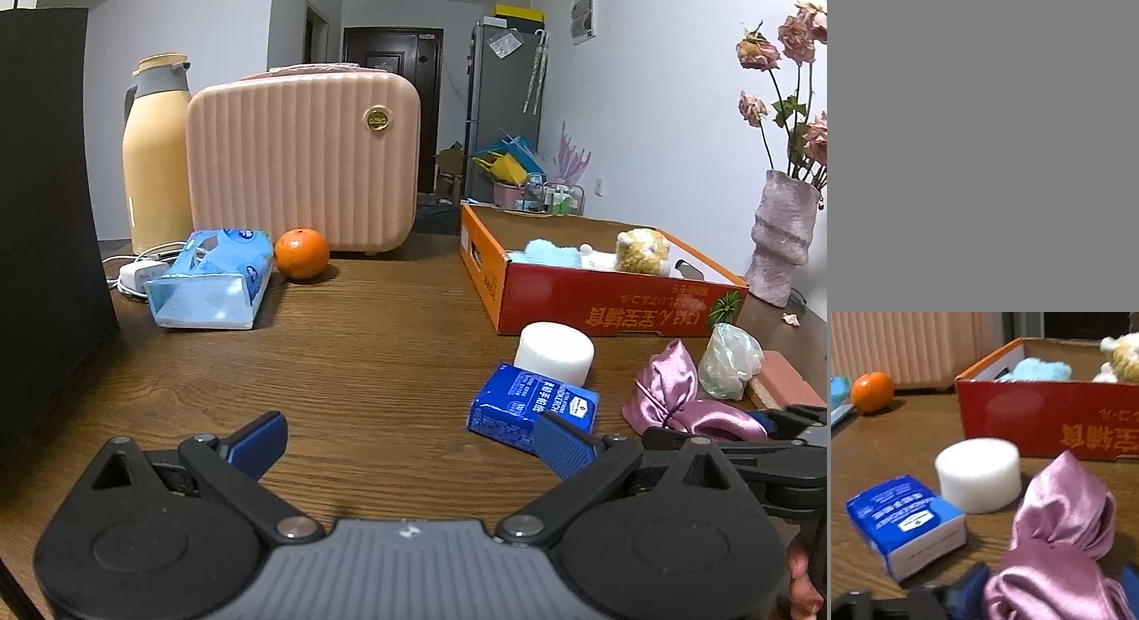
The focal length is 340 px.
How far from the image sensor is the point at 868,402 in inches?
17.91

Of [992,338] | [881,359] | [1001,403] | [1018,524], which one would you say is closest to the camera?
[1018,524]

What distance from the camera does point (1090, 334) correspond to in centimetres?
437.8

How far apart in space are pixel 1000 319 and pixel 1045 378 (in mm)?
3477

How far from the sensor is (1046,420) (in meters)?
0.273

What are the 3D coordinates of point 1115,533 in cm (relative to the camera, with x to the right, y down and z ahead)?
(8.0, 4.2, 20.0)

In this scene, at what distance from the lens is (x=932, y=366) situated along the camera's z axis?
481 mm

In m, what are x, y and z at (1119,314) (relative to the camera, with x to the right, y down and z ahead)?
(1.717, -2.090, 4.064)

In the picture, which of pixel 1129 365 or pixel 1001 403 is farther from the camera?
pixel 1001 403

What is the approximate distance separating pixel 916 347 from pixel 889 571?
0.375 meters

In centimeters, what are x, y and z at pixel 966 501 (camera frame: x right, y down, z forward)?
(-1.3, 2.4, 23.3)

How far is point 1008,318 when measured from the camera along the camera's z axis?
12.014ft

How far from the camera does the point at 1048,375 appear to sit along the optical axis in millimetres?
286

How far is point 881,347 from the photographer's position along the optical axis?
493 millimetres

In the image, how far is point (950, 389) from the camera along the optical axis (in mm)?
518

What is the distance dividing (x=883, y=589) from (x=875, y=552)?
23 millimetres

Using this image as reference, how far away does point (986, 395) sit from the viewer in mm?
279

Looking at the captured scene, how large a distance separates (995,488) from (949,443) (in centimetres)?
13.2

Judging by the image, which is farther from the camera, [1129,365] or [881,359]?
[881,359]

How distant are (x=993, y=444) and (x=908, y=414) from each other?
22.2cm

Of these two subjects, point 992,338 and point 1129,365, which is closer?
point 1129,365

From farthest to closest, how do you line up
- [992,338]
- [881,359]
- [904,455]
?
1. [992,338]
2. [881,359]
3. [904,455]

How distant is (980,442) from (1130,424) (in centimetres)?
11.7
